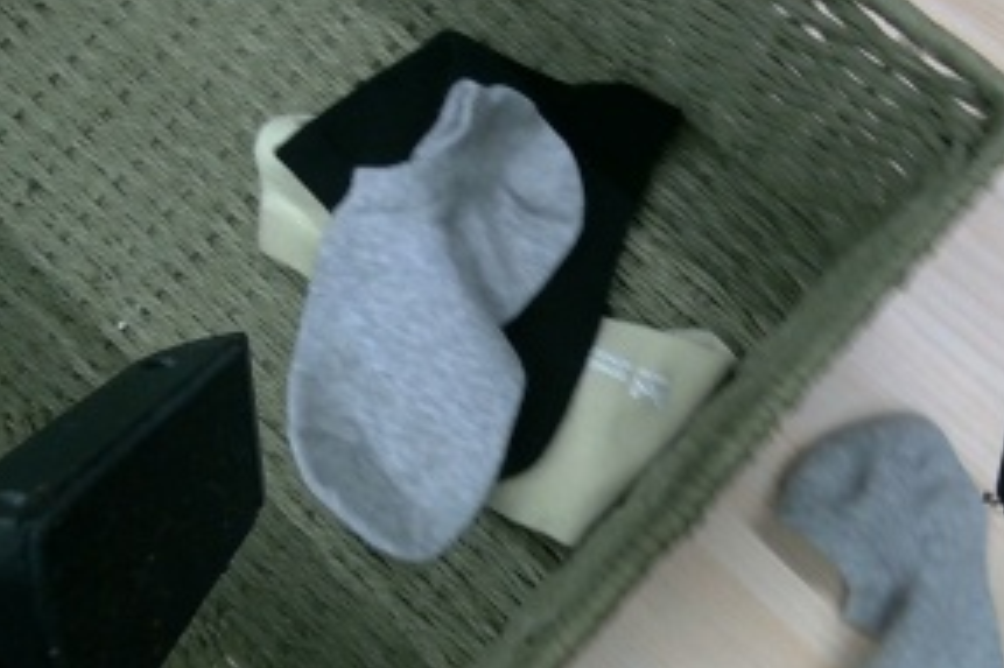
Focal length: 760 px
(1) Is the grey sock at (453, 229) less wide than 30 mm?
Solution: No
(2) In image coordinates, must the grey sock at (453, 229) move up or down to reach the basket at (68, 43)?
Solution: Up
(3) In the wrist camera image, does the grey sock at (453, 229) need to be moved right or left to be at the basket at (68, 43)?
Solution: Left
